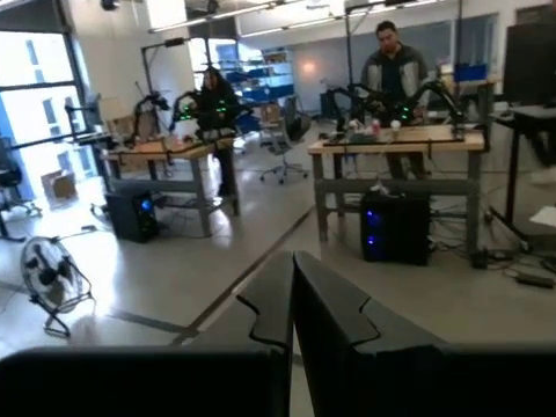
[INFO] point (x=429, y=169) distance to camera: 3154 mm
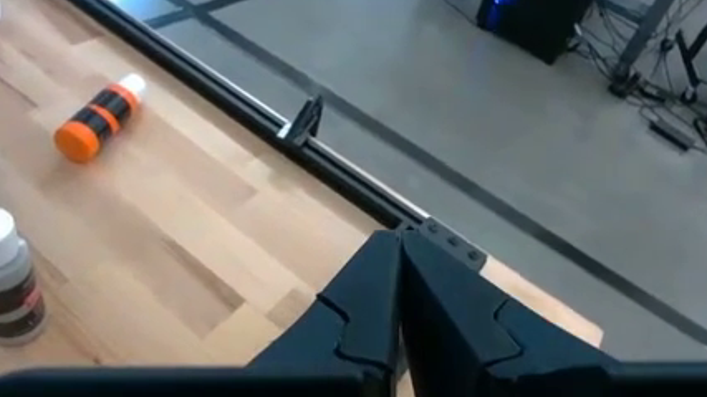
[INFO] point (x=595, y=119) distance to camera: 2418 mm
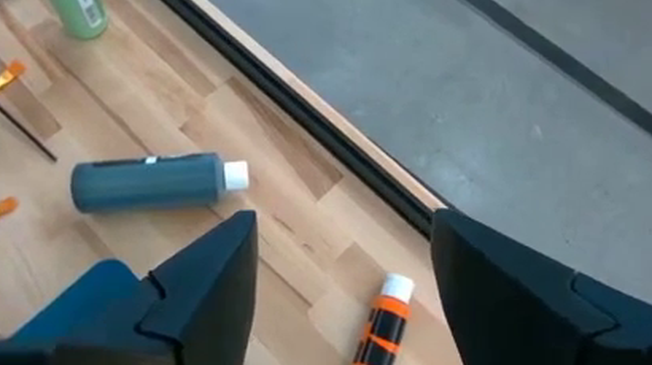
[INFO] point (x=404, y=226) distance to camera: 534 mm
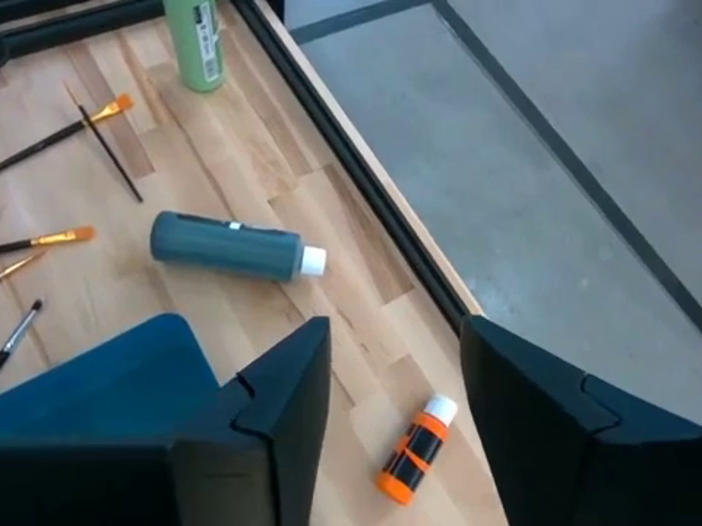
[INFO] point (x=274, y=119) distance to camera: 564 mm
